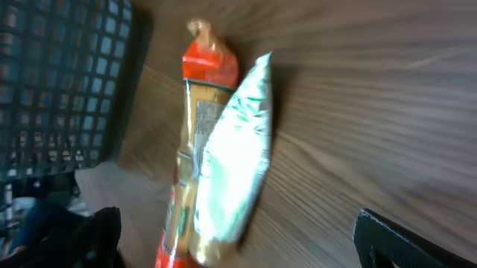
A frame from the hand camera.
Query: Estimate the left/right move needed to align the gripper with the packet near [234, 168]. I need it in m.
Result: It comes to 0.003 metres left.
Query: With 0.075 metres more along my pointing direction, would I still be short of the packet near [234, 168]? Reply YES or NO.
Result: YES
